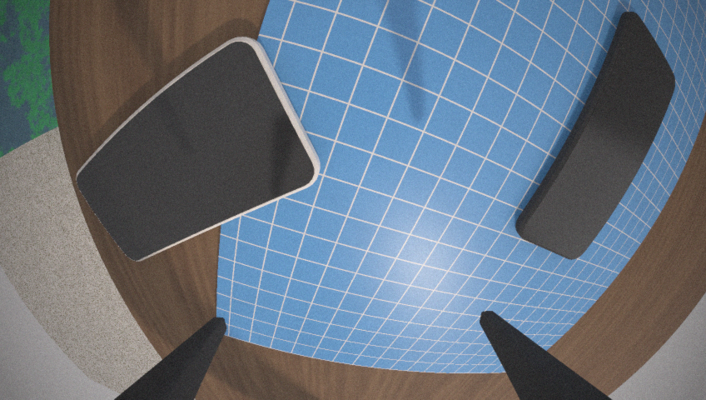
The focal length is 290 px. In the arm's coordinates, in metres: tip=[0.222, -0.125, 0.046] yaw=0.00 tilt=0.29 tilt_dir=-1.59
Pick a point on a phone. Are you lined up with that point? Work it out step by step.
Phone: at (200, 153)
Spot straight below the gripper: (351, 232)
Error right in the picture ≈ -0.070 m
Error up in the picture ≈ 0.051 m
Picture right, in the arm's axes = (cos(yaw), sin(yaw)) = (cos(0.00), sin(0.00)) = (1.000, 0.000)
Picture up, in the arm's axes = (-sin(yaw), cos(yaw)) = (0.000, 1.000)
Move = error right × picture right + error up × picture up = -0.070 × (1.000, 0.000) + 0.051 × (0.000, 1.000) = (-0.070, 0.051) m
Target = tip + move = (0.222, -0.125) + (-0.070, 0.051) = (0.152, -0.074) m
Length of the move = √((-0.070)² + 0.051²) = 0.087 m
Lined up (within 0.02 m)? 0.087 ≥ 0.02, so no
